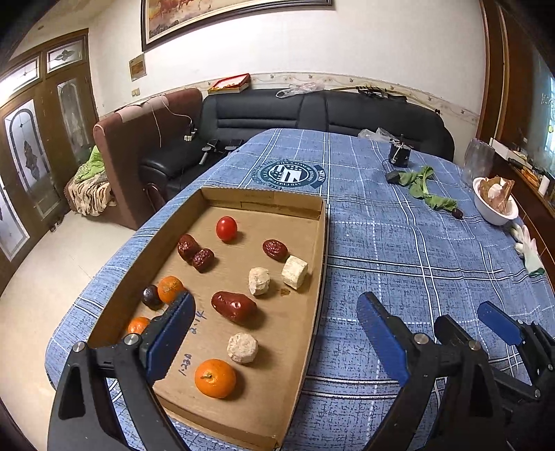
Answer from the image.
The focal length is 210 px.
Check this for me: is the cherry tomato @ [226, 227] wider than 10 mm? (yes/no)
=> yes
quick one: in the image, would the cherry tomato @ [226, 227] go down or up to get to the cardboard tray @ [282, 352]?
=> down
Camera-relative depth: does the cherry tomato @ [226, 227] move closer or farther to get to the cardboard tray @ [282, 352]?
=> closer
